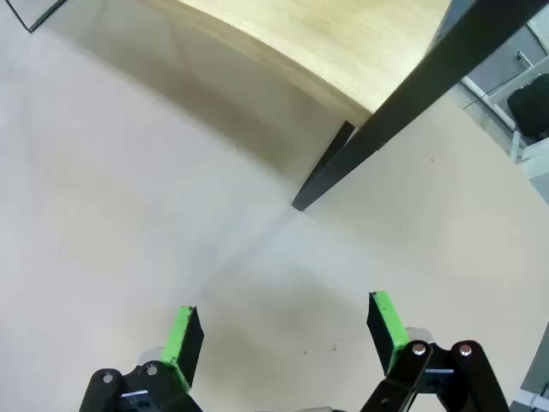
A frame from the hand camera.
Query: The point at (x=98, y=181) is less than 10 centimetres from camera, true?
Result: No.
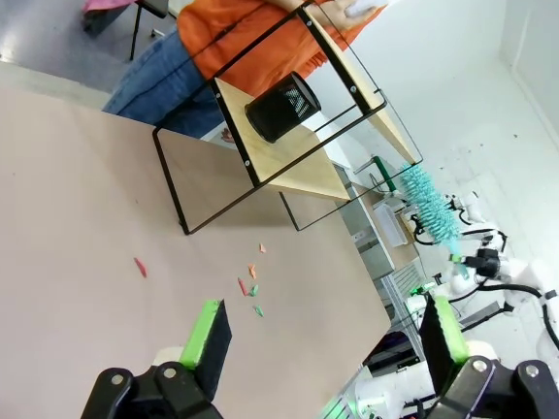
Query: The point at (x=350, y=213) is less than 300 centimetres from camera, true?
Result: Yes.
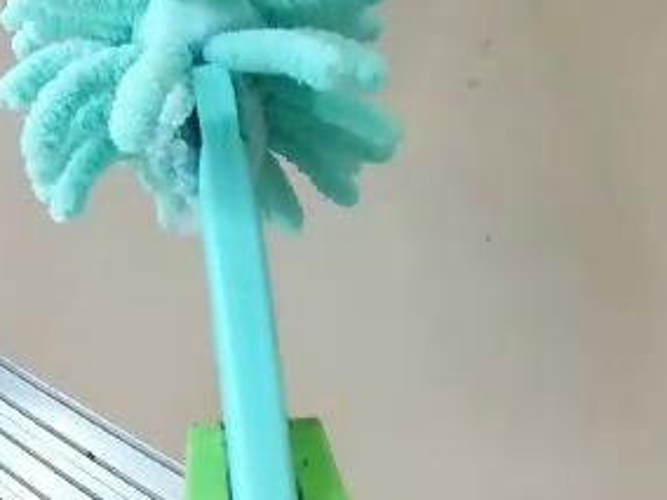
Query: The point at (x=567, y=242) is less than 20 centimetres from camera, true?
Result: No.
